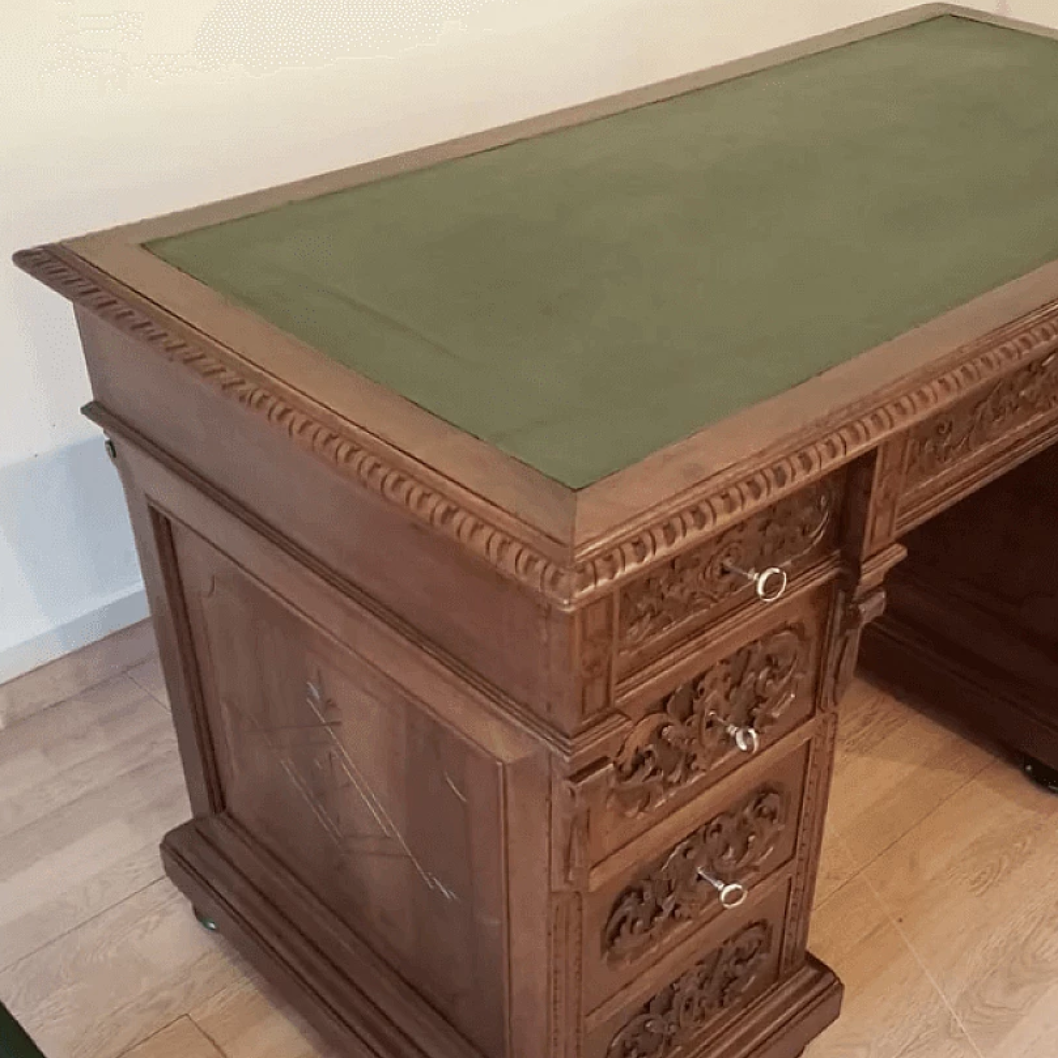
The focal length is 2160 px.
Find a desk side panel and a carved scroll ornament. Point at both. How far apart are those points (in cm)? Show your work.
Desk side panel: at (334, 523), depth ≈ 201.8 cm
Carved scroll ornament: at (710, 719), depth ≈ 207.7 cm
Gap across the image ≈ 40.1 cm
Depth gap = 207.7 - 201.8 = 5.9 cm
Straight-line distance = sqrt(gap across the image^2 + depth gap^2) = sqrt(40.1^2 + 5.9^2) = 40.5 cm
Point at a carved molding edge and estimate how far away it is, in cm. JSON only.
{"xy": [311, 428], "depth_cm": 191.0}
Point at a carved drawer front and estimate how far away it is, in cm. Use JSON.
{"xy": [1053, 394], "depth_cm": 230.2}
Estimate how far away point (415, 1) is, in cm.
290.4
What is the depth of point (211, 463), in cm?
215.0
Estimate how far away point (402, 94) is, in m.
2.96
